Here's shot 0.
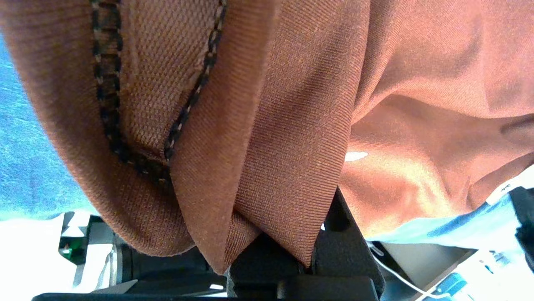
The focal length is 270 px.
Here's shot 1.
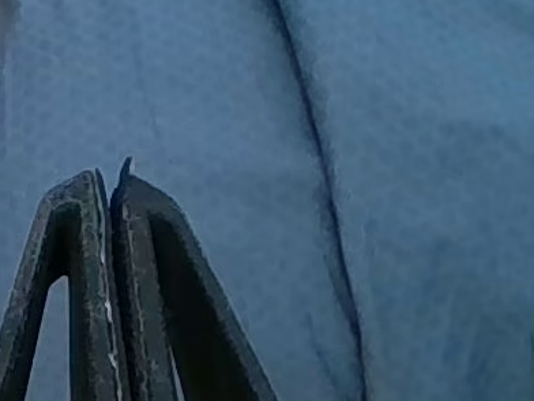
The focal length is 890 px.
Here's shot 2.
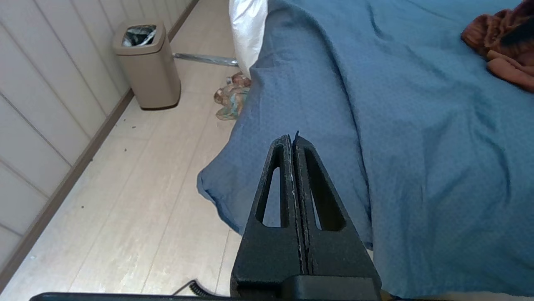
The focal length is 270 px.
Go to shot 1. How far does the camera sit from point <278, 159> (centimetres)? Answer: Approximately 34.5 centimeters.
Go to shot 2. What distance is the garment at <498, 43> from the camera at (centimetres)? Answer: Approximately 38.8 centimeters.
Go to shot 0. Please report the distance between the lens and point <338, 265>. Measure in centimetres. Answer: The depth is 7.3 centimeters.
